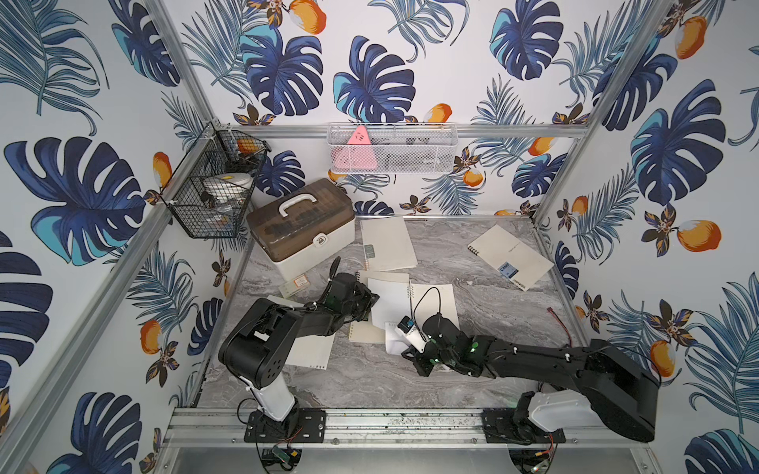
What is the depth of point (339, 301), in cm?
75.7
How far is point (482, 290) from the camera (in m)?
1.02
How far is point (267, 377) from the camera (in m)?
0.48
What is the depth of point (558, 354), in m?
0.51
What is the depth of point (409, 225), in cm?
121.6
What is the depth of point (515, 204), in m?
1.23
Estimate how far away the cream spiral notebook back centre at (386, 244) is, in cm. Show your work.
Real size ≈ 19.1 cm
Endpoints: (362, 245), (411, 242)
Size in the image = √((411 − 362)² + (245 − 242)²) = 49 px
Focal length ≈ 290 px
Depth = focal length × real size / size in the image = 290 × 19.1 / 49 = 113.0 cm
